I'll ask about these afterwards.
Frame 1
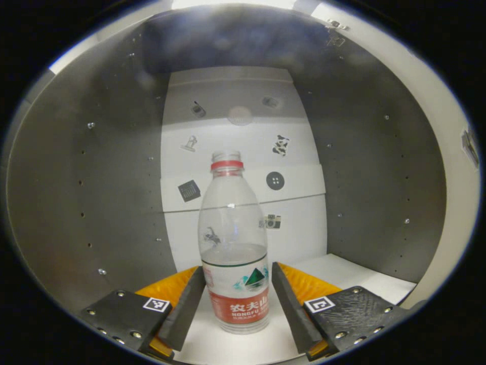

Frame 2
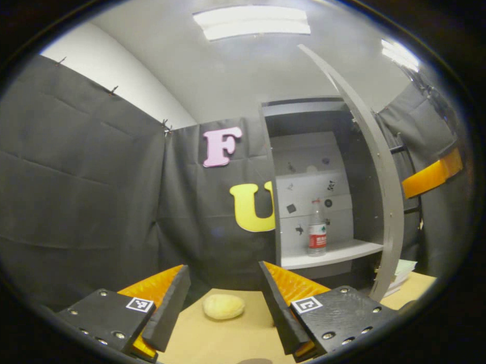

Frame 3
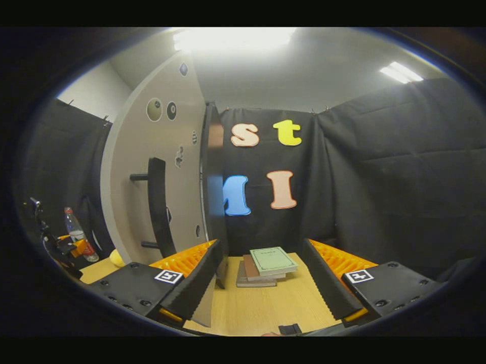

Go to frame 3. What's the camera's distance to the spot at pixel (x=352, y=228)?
The estimated depth of the spot at pixel (x=352, y=228) from the camera is 709 mm.
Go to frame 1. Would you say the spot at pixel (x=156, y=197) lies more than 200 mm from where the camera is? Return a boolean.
True
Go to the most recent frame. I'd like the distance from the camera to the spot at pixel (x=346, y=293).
Seen from the camera, the spot at pixel (x=346, y=293) lies at a depth of 54 mm.
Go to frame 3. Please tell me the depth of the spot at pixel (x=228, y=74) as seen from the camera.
The spot at pixel (x=228, y=74) lies at roughly 1150 mm from the camera.
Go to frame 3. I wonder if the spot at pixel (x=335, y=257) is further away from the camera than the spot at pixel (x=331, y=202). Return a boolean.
False
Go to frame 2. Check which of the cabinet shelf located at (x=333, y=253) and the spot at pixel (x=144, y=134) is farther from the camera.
Of the cabinet shelf located at (x=333, y=253) and the spot at pixel (x=144, y=134), the more distant from the viewpoint is the spot at pixel (x=144, y=134).
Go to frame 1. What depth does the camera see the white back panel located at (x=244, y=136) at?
The distance between the lens and the white back panel located at (x=244, y=136) is 359 mm.
